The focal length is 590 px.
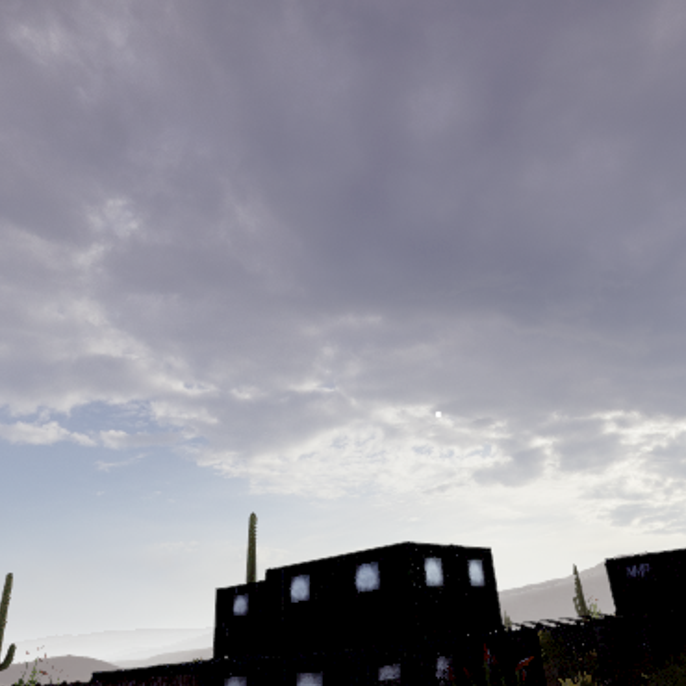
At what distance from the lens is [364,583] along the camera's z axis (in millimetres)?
17772

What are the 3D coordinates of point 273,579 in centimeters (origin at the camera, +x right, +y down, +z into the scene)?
(-218, 798, 2041)

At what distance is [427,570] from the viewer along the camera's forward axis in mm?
17484

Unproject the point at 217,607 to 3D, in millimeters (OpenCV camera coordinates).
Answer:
(-5018, 11083, 25605)

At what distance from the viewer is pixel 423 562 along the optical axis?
57.2 feet

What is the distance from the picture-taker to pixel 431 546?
18.0 metres

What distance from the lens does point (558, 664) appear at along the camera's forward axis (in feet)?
94.2

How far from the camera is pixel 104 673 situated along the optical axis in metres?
21.0

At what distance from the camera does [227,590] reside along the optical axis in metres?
25.6

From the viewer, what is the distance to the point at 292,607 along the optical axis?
19511 mm

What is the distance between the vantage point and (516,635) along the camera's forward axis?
65.2ft
